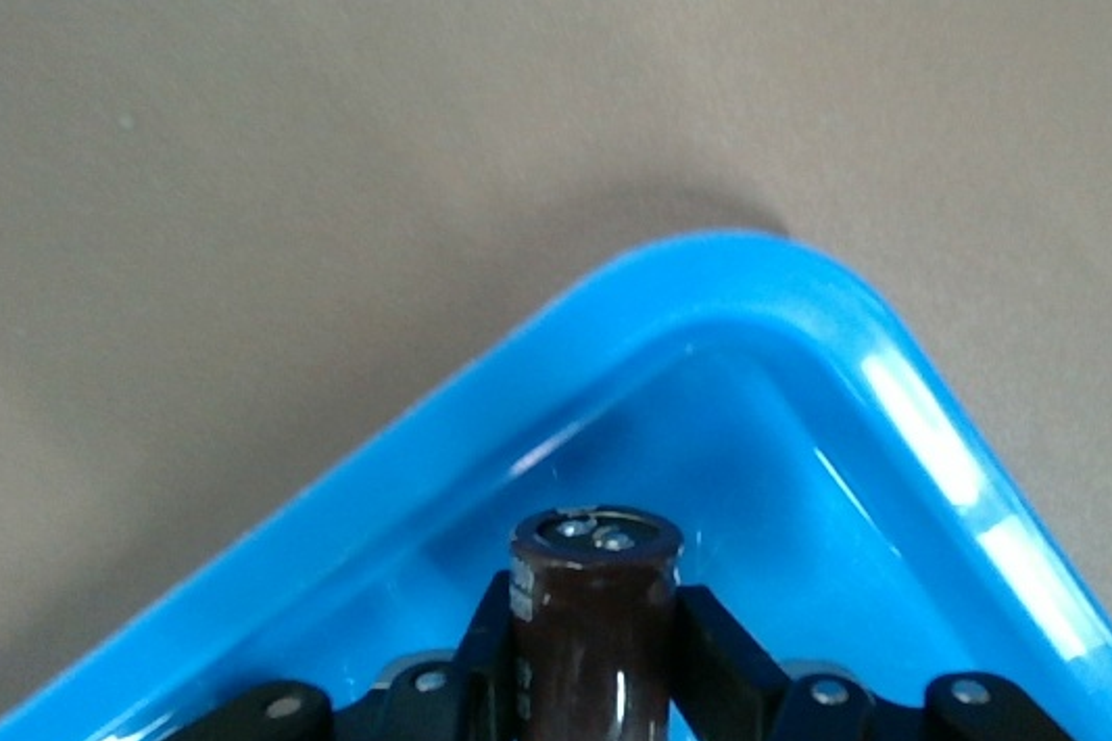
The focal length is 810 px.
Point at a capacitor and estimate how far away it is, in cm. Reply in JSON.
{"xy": [593, 570], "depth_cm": 12.4}
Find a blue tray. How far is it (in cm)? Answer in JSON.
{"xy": [722, 383], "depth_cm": 16.1}
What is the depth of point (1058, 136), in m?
0.157
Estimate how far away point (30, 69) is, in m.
0.156
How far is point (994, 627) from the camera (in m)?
0.151
